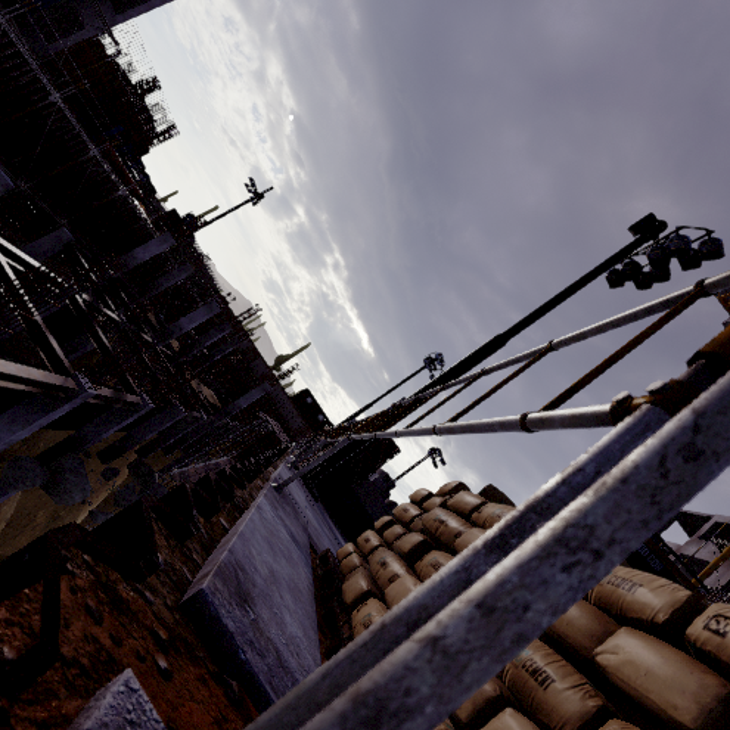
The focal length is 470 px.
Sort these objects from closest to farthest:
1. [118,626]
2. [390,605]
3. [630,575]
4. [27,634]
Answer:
[27,634]
[118,626]
[630,575]
[390,605]

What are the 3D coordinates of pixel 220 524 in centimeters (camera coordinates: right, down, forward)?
(-67, 74, 219)

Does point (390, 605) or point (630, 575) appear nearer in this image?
point (630, 575)

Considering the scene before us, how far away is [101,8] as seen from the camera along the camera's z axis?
22854 mm

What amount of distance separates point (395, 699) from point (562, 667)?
1.45 metres

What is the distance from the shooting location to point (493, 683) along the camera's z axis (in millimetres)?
1462

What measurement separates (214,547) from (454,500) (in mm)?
1535

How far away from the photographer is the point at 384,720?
30cm

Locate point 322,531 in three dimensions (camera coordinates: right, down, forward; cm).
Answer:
(-58, 223, 637)

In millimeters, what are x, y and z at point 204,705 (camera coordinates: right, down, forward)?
(-327, 691, 970)

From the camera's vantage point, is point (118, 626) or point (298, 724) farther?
point (118, 626)

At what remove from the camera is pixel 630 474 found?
0.36 meters

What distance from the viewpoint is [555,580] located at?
32 cm

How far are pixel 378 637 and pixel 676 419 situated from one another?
1.10 feet

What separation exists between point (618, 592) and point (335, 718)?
157 cm

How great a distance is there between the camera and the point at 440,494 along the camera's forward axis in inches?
159

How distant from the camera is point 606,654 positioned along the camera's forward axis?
4.40 feet

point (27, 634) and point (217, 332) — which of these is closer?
point (27, 634)

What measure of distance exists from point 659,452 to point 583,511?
0.08 metres

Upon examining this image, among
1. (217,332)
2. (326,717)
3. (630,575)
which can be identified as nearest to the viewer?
(326,717)

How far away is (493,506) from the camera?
98.9 inches

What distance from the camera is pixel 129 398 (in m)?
15.2

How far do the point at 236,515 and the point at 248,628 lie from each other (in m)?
1.26
